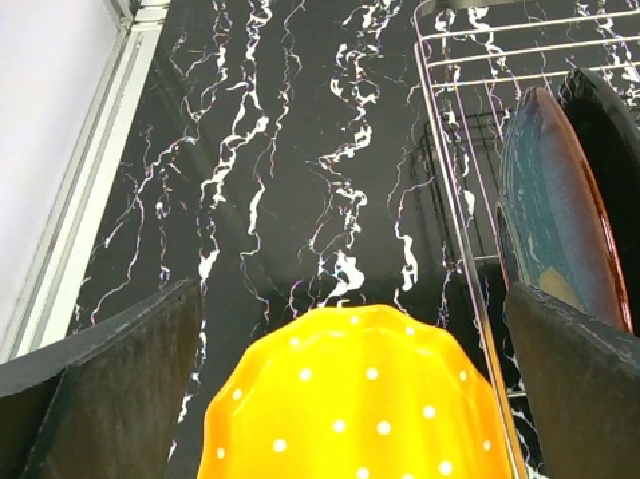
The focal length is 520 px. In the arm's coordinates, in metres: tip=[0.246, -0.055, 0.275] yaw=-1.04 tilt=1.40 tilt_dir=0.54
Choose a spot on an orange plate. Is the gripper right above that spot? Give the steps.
Orange plate: pixel (355, 432)
Where the gripper would land: (380, 433)
Gap right in the image ~ -0.017 m
Gap up in the image ~ 0.001 m
Image right, in the arm's axes = (cos(yaw), sin(yaw)) = (cos(-1.04), sin(-1.04)) = (0.506, -0.862)
Image up, in the arm's axes = (-sin(yaw), cos(yaw)) = (0.862, 0.506)
Move = gap right * image right + gap up * image up = -0.017 * (0.506, -0.862) + 0.001 * (0.862, 0.506) = (-0.008, 0.015) m
Target = tip + move = (0.246, -0.055) + (-0.008, 0.015) = (0.238, -0.040) m
Distance to move = sqrt((-0.008)**2 + 0.015**2) = 0.017 m
Lined up (within 0.02 m)? 0.017 < 0.02, so yes
